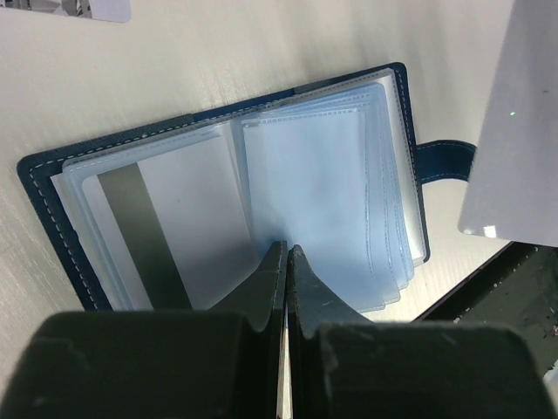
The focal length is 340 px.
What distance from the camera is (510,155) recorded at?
113 millimetres

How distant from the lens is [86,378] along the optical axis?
30 millimetres

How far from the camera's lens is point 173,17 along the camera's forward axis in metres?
0.12

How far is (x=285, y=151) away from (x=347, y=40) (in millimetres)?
65

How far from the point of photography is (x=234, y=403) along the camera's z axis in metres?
0.03

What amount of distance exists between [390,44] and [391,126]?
4.4 centimetres

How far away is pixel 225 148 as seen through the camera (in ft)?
0.43

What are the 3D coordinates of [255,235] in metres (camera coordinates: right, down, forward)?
(-0.012, 0.011, 0.143)

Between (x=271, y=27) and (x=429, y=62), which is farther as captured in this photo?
(x=429, y=62)

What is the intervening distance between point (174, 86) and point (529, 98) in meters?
0.12

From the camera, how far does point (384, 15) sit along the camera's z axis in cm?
16.7

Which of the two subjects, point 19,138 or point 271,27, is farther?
point 271,27

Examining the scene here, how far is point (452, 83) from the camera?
19.6 cm

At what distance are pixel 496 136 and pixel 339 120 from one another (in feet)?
0.19

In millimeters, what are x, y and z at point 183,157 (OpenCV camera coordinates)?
(-37, -19, 124)

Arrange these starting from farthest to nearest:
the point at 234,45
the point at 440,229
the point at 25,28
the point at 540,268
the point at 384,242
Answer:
the point at 540,268 > the point at 440,229 > the point at 384,242 > the point at 234,45 > the point at 25,28

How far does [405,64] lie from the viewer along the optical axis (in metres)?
0.18

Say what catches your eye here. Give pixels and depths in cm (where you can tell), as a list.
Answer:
- grey card (514,131): 11.0 cm
- light blue clear pockets (305,166)
